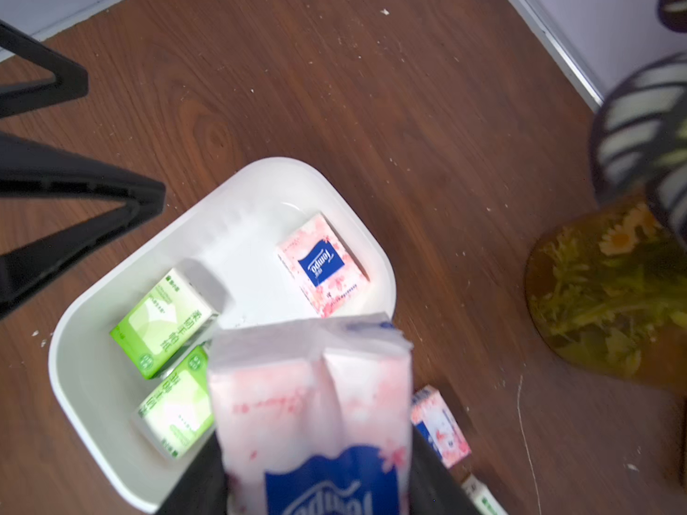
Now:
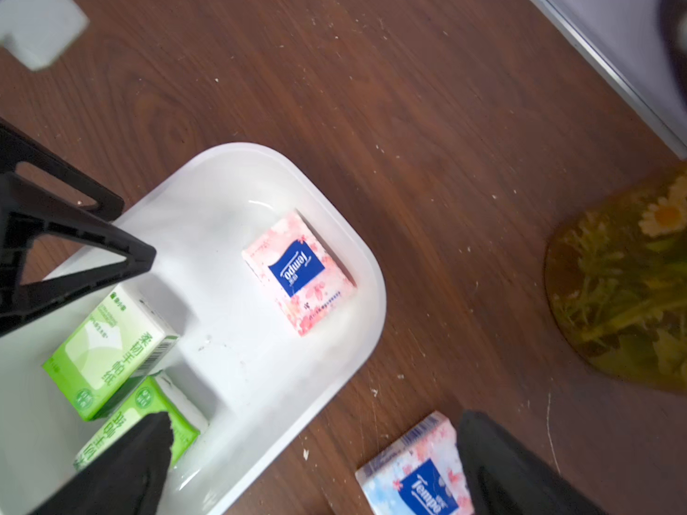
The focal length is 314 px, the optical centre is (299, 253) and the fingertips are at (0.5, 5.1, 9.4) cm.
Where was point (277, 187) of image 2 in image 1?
[306, 193]
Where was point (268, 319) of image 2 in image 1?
[295, 304]
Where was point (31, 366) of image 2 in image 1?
[100, 333]
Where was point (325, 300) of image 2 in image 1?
[344, 291]
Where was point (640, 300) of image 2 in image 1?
[597, 303]
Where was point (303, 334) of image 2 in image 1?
[324, 318]
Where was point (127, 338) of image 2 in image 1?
[181, 314]
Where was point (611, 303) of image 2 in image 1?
[576, 305]
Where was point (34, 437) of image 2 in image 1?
[107, 390]
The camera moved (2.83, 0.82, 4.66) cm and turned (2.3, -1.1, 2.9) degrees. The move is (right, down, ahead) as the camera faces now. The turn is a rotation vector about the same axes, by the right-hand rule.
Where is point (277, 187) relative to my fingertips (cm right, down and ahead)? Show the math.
Same point in image 1: (306, 193)
Lens distortion: small
With the camera's turn undone = (306, 193) rotated by (-2.3, 1.1, -2.9) degrees = (309, 206)
Disparity in x = 309 − 277 = 32 px
Pixels from centre = 309 − 299 = 10 px
Depth = (focal length × move right − pixels from centre × move ahead) / disparity = (314 × 2.83 − 10 × 4.66) / 32 = (888.62 − 46.6) / 32 = 842.02 / 32 = 26.3 cm
Right of the camera ≈ -1.8 cm
Down from the camera ≈ -5.1 cm
Offset = (right, down, depth) − fingertips = (-1.8, -5.1, 26.3) − (0.5, 5.1, 9.4) = (-2.3, -10.2, 16.9) cm
Between the fingers? no
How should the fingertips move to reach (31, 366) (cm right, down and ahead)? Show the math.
Same point in image 1: (100, 333)
Lens distortion: small
With the camera's turn undone = (100, 333) rotated by (-2.3, 1.1, -2.9) degrees = (111, 355)
Disparity in x = 111 − 31 = 80 px
Pixels from centre = 111 − 299 = -188 px
Depth = (focal length × move right − pixels from centre × move ahead) / disparity = (314 × 2.83 − (-188) × 4.66) / 80 = (888.62 − (-876.08)) / 80 = 1764.7 / 80 = 22.1 cm
Right of the camera ≈ -19.0 cm
Down from the camera ≈ 7.4 cm
Offset = (right, down, depth) − fingertips = (-19.0, 7.4, 22.1) − (0.5, 5.1, 9.4) = (-19.5, 2.3, 12.7) cm
Between the fingers? no
